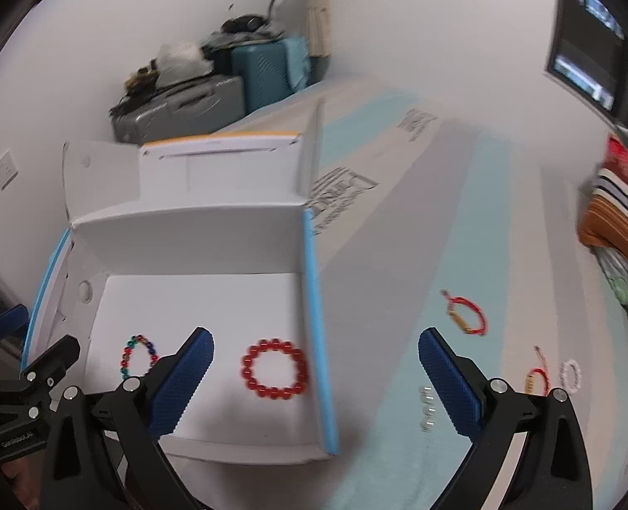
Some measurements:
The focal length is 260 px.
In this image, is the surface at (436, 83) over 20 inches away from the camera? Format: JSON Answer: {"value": true}
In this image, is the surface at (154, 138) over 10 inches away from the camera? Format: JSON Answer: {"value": true}
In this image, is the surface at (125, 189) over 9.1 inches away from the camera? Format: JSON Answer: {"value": true}
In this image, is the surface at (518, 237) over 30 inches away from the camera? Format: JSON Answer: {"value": false}
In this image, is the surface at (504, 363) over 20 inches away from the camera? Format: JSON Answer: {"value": false}
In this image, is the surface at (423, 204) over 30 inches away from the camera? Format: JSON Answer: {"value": false}
